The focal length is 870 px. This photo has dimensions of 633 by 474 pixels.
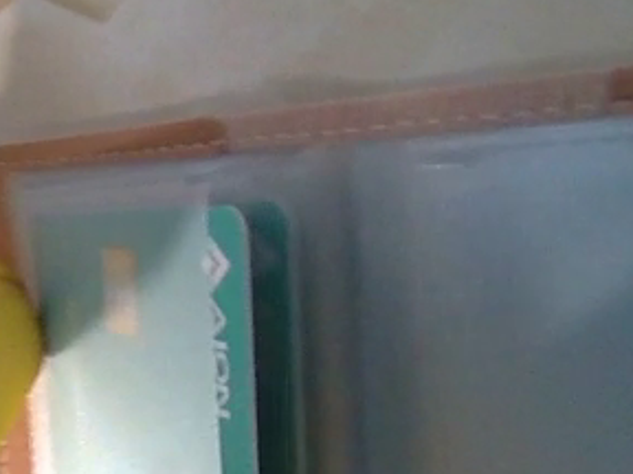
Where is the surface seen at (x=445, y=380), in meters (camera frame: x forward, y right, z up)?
(0.094, 0.013, -0.015)

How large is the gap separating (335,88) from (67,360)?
0.061 m

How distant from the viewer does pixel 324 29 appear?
9.7 cm

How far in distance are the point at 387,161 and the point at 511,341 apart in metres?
0.023

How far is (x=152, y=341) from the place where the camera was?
114 millimetres

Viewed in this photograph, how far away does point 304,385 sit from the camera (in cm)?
10.4

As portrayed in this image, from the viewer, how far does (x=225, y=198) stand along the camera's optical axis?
0.105 m

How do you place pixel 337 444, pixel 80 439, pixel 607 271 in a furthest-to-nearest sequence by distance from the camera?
1. pixel 80 439
2. pixel 337 444
3. pixel 607 271

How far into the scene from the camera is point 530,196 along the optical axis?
0.086 meters

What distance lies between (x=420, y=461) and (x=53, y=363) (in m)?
0.062

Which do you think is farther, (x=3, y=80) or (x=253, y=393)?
(x=3, y=80)

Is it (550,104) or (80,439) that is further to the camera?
(80,439)

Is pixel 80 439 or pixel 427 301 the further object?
pixel 80 439

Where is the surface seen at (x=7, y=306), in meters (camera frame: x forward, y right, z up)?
(0.118, -0.044, -0.010)

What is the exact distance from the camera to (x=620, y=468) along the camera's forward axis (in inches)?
3.28

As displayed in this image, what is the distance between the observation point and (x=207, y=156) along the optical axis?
0.108 meters

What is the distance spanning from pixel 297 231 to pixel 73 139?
41 mm

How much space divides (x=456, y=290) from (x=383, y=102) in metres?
0.021

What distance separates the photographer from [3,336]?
0.384 ft

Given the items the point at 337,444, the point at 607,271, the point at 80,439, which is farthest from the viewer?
the point at 80,439

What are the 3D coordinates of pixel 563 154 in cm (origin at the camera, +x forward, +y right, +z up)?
(8.4, 2.2, 0.7)

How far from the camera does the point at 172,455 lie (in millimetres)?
116

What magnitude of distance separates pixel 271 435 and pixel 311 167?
3.3 centimetres
